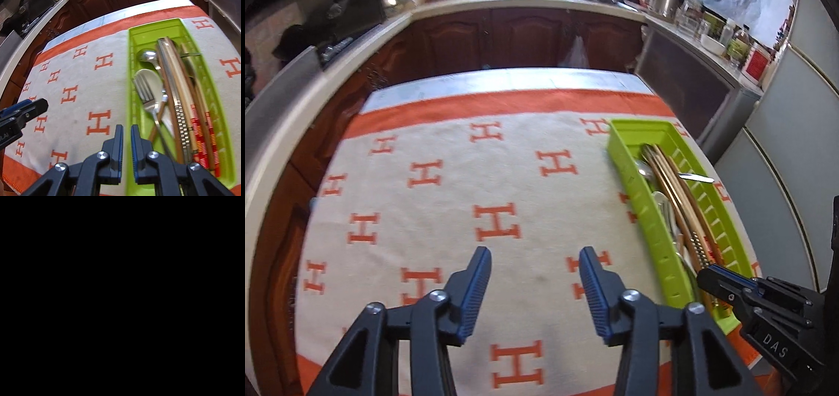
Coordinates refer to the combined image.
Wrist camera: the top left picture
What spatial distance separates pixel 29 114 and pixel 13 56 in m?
0.58

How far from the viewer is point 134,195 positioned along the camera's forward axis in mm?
121

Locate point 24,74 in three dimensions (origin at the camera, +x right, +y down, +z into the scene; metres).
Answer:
(-0.469, -0.112, 0.527)

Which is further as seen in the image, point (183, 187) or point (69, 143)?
point (69, 143)

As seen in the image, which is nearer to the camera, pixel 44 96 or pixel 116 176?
pixel 116 176

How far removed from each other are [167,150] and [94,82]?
19.6 centimetres

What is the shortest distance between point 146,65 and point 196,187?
0.737ft

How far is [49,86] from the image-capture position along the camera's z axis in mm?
353

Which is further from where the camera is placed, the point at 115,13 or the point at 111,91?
the point at 115,13

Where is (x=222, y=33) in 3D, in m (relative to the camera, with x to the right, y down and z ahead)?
(0.237, -0.148, 0.220)

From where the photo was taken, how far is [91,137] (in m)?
0.22

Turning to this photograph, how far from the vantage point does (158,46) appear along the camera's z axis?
0.794 ft

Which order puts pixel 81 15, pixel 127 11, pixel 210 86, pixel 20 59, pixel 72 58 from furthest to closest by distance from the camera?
pixel 81 15 > pixel 20 59 > pixel 127 11 > pixel 72 58 > pixel 210 86

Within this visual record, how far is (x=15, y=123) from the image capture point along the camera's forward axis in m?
0.10

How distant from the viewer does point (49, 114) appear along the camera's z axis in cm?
29.5

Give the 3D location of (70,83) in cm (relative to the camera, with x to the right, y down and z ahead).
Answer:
(-12.3, -3.5, 31.6)

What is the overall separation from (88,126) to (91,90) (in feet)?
0.25

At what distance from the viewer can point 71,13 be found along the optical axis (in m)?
0.88

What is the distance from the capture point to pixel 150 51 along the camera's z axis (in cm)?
24.6

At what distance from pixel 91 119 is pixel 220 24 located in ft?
3.41

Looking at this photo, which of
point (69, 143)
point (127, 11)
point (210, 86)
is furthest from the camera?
point (127, 11)

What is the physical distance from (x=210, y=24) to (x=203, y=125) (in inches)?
10.46

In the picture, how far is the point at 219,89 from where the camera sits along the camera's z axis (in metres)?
0.17
